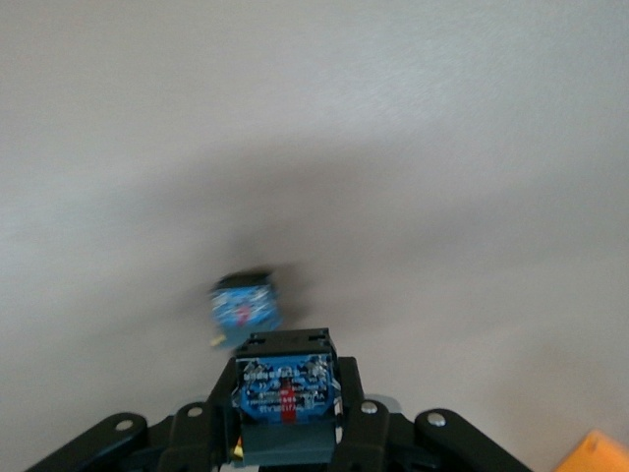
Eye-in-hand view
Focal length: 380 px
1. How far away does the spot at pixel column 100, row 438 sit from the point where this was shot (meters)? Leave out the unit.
0.102
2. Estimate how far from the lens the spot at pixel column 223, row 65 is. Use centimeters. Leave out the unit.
21.8
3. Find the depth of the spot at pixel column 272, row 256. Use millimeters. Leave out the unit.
247
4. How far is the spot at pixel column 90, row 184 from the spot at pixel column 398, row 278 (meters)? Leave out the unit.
0.205
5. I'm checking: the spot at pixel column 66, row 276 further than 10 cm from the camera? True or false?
True
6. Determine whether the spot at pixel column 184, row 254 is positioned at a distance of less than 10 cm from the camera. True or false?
False
